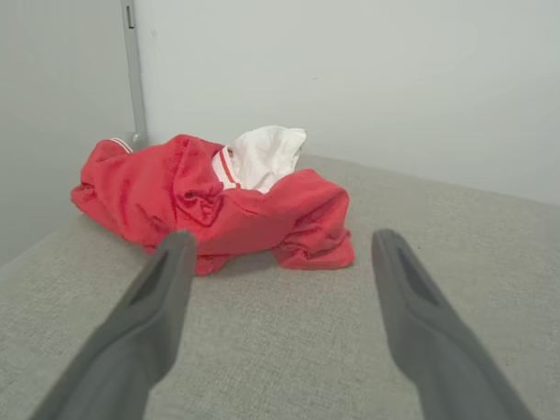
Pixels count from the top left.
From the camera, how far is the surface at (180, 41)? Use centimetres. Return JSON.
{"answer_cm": 79.3}
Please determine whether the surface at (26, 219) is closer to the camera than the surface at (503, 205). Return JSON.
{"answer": false}
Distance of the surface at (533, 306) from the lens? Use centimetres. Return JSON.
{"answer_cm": 30.4}
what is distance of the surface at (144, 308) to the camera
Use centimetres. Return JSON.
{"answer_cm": 8.2}
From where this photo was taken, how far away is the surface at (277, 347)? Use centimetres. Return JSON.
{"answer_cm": 26.9}
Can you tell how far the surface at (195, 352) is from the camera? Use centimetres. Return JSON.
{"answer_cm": 26.5}
